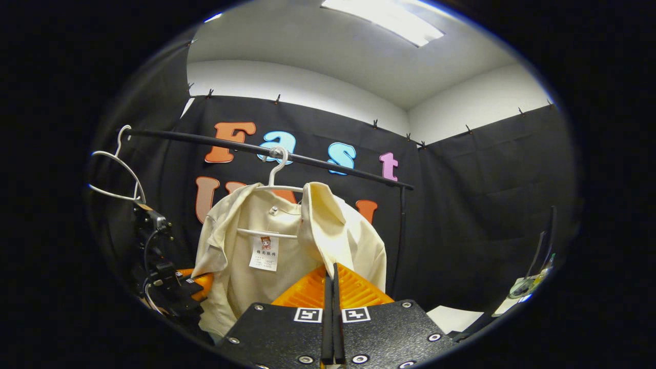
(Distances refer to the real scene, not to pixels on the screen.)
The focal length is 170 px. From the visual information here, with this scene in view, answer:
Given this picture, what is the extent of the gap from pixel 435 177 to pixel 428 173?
0.09m

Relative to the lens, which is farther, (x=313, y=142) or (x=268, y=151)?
(x=313, y=142)

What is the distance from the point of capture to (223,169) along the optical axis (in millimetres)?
811

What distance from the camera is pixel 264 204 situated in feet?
1.10

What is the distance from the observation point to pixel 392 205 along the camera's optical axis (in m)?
1.21

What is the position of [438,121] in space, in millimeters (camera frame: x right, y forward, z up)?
(1598, 1808, 1099)

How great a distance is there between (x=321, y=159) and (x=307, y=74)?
1976 mm

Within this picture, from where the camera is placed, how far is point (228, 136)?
2.837 ft

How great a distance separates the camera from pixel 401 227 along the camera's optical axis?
0.50 m

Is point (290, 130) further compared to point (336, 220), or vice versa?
point (290, 130)

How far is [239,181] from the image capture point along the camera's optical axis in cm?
84.4

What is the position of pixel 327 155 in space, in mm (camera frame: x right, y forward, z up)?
(-13, 1098, 254)

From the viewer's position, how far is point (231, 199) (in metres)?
0.31

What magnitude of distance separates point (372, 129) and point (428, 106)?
173.3cm

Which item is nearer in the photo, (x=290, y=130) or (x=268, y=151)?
(x=268, y=151)

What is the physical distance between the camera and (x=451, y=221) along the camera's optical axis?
1027mm

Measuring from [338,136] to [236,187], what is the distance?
81.4 centimetres
